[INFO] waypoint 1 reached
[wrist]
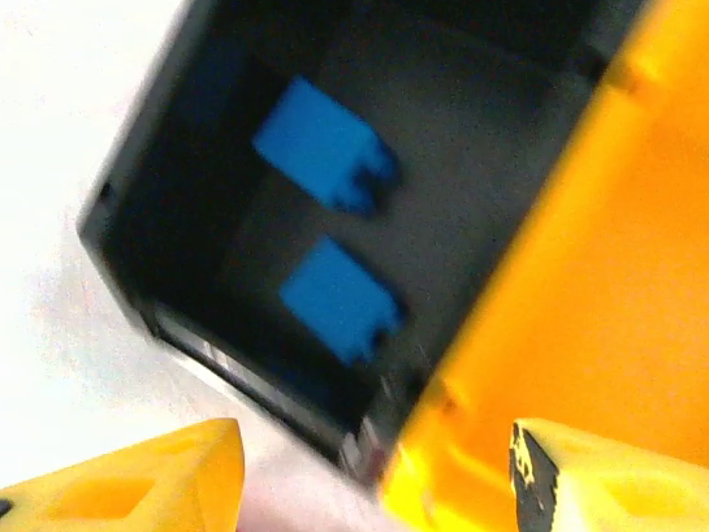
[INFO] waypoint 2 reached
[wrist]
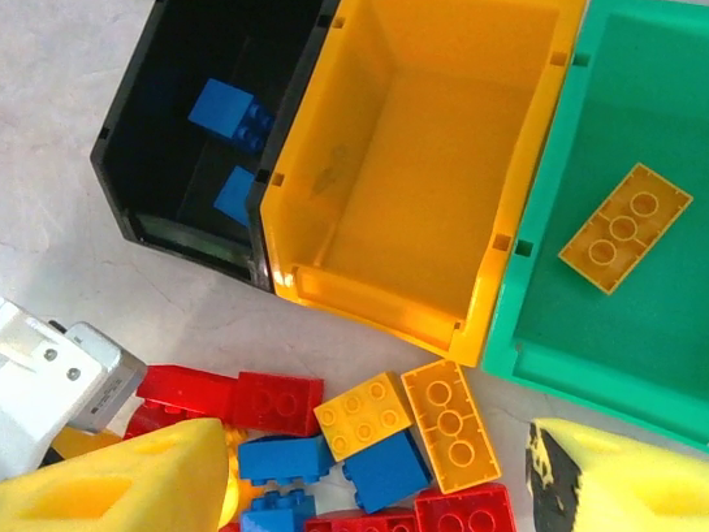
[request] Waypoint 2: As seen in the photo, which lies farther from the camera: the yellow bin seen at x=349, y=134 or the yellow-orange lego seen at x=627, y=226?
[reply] the yellow bin
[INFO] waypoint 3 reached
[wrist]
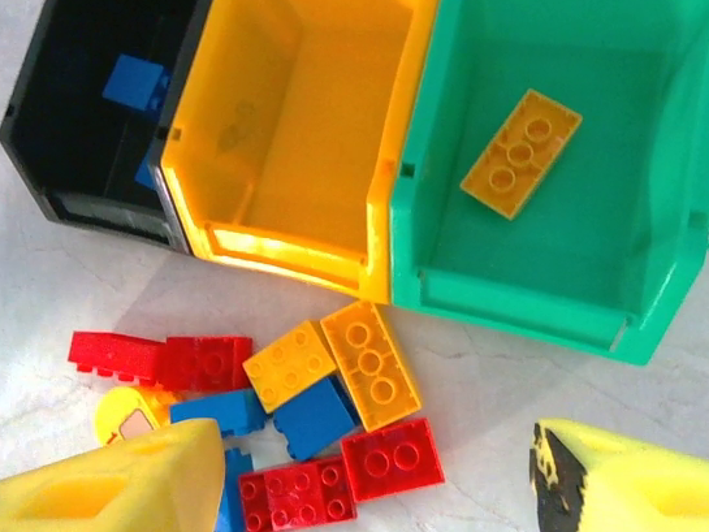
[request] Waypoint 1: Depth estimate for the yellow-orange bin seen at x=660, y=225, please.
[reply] ~18 centimetres
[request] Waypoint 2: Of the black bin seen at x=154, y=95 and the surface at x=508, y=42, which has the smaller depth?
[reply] the surface at x=508, y=42
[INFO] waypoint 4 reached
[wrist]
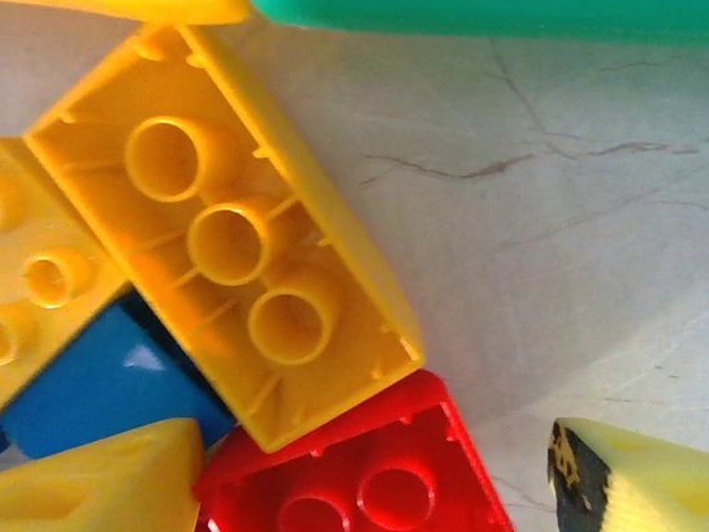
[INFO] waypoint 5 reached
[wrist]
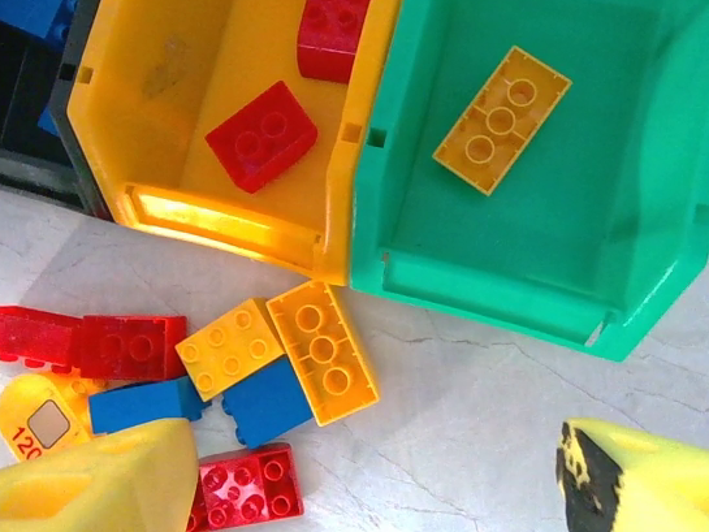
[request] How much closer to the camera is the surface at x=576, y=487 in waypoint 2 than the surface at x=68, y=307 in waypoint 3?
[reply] 29 centimetres
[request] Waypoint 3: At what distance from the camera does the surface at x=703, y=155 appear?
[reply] ~19 centimetres
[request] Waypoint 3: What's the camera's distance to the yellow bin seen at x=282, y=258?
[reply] ~28 centimetres
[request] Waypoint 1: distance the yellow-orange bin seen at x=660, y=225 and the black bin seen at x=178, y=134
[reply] ~17 centimetres
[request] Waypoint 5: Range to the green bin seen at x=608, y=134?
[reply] ~24 centimetres
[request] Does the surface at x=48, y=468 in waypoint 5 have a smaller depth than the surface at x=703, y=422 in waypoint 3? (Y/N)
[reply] Y
